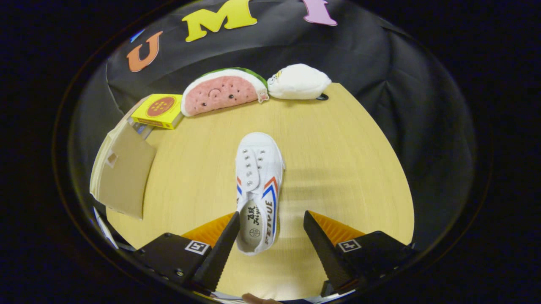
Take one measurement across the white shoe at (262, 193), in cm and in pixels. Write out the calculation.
True size ≈ 5.7 cm
Opposite edges: (236, 193), (278, 193)
Size in pixels = 278 − 236 = 42 px
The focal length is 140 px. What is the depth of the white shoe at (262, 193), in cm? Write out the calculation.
Depth = focal length × true size ÷ size in pixels = 140 × 5.7 ÷ 42 = 19.0 cm
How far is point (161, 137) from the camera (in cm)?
36.7
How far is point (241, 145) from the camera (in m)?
0.23
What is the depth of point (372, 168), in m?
0.23
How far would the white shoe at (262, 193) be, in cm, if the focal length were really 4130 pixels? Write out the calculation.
Depth = focal length × true size ÷ size in pixels = 4130 × 5.7 ÷ 42 = 560.5 cm
